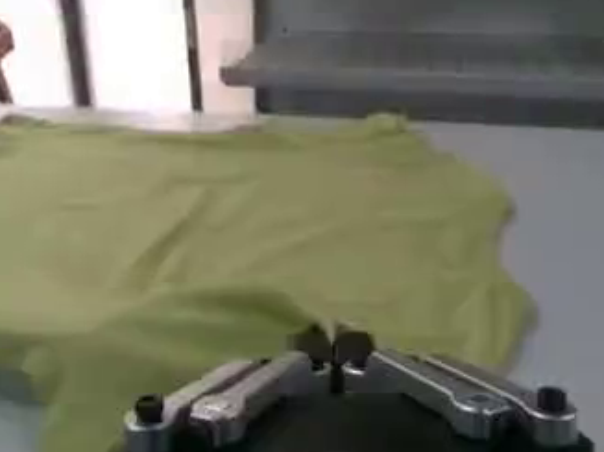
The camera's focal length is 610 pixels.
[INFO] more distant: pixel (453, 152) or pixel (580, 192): Pixel (453, 152)
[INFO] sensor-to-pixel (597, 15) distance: 138.7 cm
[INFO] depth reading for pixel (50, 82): 206.3 cm
